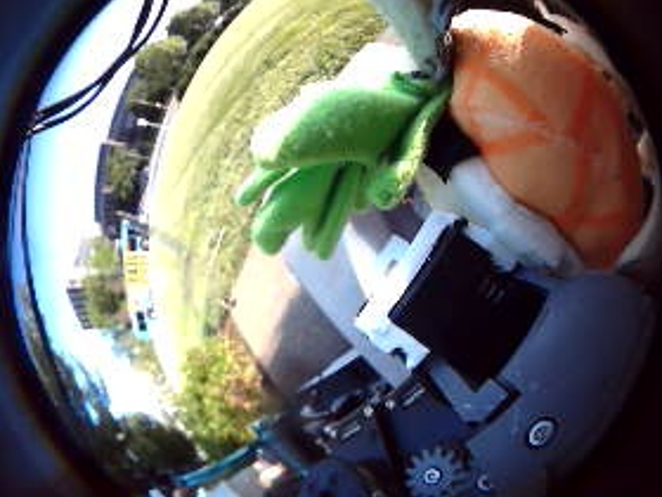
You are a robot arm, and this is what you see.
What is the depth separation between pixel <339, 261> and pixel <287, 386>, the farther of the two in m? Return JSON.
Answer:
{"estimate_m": 1.05}
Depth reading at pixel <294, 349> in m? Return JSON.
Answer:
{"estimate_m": 1.28}
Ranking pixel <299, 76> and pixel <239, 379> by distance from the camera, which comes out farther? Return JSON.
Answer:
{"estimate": "pixel <239, 379>"}
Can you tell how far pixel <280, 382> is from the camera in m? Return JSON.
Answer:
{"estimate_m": 1.46}
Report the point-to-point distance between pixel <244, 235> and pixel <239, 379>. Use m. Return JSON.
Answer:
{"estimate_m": 1.49}
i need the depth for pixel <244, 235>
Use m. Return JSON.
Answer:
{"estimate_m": 1.49}
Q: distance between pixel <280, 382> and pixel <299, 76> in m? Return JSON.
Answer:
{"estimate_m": 2.69}
